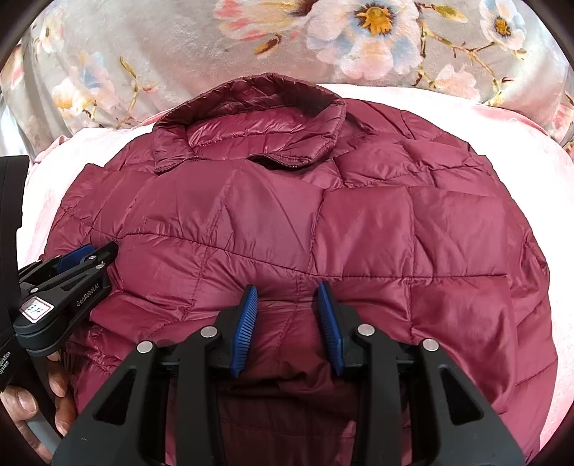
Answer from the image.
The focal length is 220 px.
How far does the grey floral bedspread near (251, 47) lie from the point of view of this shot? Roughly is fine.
27 centimeters
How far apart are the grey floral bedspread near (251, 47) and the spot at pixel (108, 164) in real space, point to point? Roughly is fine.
31 centimeters
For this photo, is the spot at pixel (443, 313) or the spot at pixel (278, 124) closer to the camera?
The spot at pixel (443, 313)
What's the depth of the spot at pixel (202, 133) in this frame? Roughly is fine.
25 centimeters
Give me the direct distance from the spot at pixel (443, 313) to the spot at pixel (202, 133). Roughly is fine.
30 centimeters
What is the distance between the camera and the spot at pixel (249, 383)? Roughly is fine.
8 centimeters
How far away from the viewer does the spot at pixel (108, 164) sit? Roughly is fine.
26 centimeters
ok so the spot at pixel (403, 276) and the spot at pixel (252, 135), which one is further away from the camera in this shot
The spot at pixel (252, 135)
